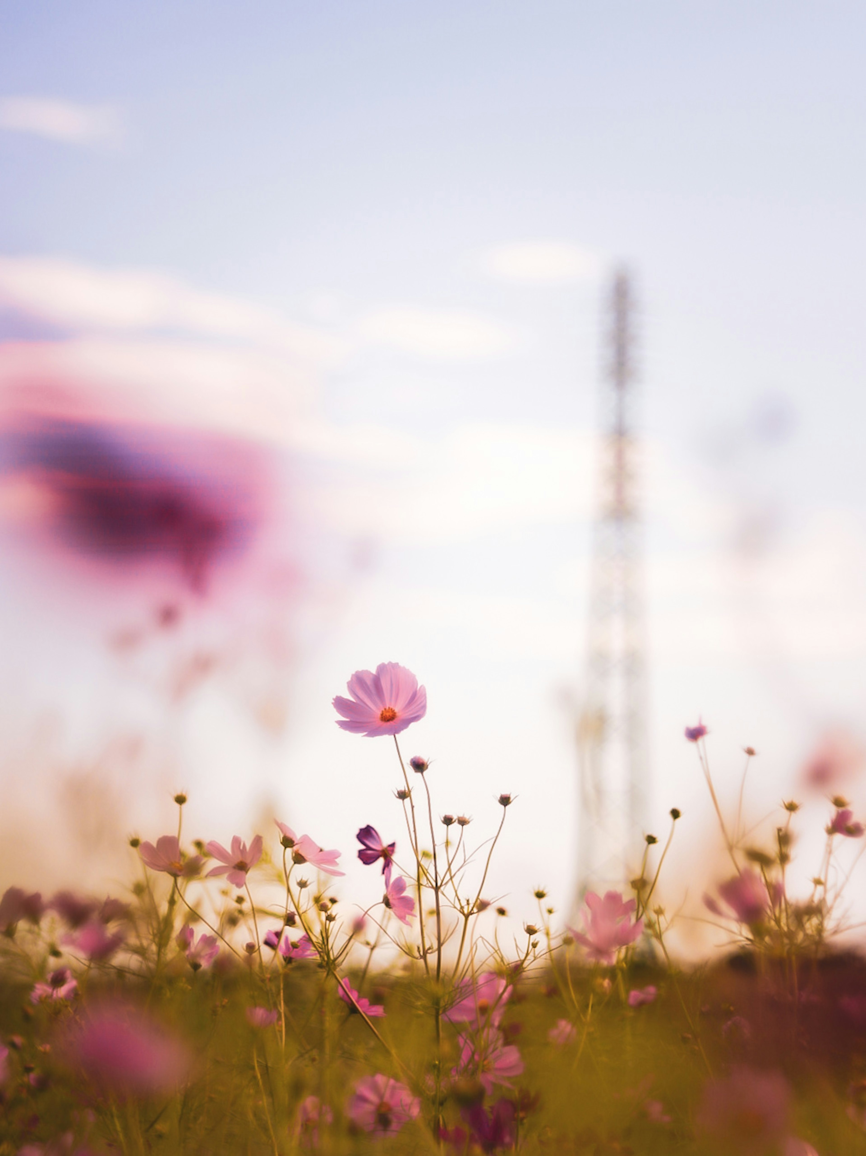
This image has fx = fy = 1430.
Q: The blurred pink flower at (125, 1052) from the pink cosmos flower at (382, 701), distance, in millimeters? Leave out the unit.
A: 324
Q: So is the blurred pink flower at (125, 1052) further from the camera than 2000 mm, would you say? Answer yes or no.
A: No
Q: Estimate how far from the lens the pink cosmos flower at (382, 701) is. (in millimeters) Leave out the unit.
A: 1008
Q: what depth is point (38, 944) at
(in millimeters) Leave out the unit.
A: 1279
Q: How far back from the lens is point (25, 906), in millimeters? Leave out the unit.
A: 1231
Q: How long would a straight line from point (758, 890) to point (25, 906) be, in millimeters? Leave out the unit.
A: 620
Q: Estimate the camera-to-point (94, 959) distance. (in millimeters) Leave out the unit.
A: 1121
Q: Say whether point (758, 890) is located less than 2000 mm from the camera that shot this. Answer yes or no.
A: Yes
